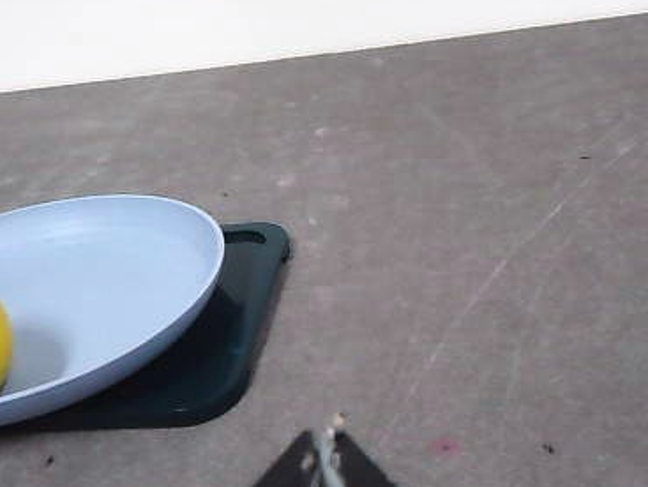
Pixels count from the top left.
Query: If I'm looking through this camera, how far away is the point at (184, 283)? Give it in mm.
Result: Approximately 396 mm.
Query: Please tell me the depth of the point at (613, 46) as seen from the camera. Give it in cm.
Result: Approximately 66.1 cm.
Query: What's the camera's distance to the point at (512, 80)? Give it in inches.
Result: Approximately 24.8 in.
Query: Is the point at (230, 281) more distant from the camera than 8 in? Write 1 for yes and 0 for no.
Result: 1
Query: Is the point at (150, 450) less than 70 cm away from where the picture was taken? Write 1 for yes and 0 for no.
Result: 1
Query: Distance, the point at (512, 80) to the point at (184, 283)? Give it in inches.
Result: Approximately 13.8 in.
